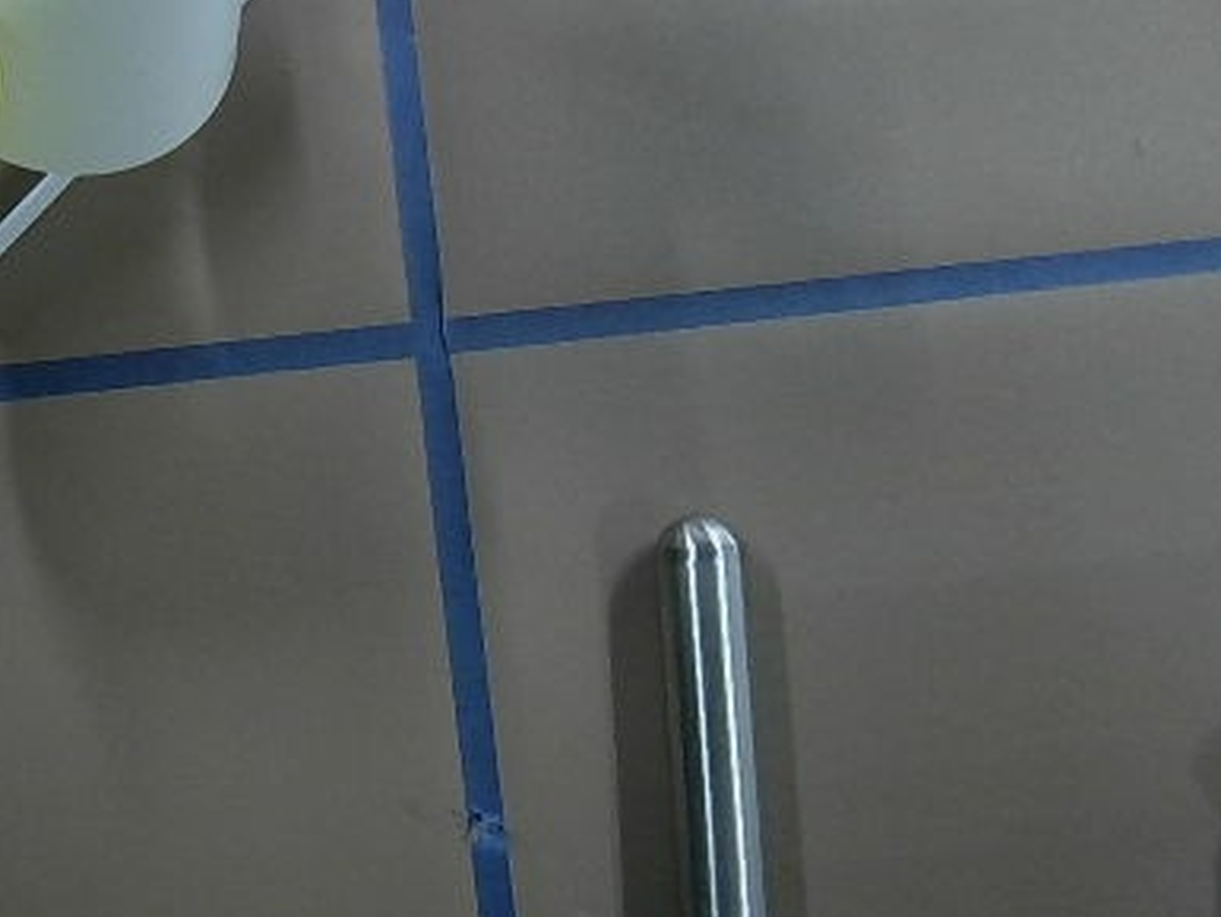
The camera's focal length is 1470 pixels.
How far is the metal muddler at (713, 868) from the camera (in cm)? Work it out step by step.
Actual size ≈ 1.9 cm
Endpoints: (683, 871), (759, 864)
Size in the image = √((759 - 683)² + (871 - 864)²) = 76 px
Distance from the camera = focal length × actual size / size in the image = 1470 × 1.9 / 76 = 36.8 cm
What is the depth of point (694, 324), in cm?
40.5
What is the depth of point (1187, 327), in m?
0.409
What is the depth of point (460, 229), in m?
0.404
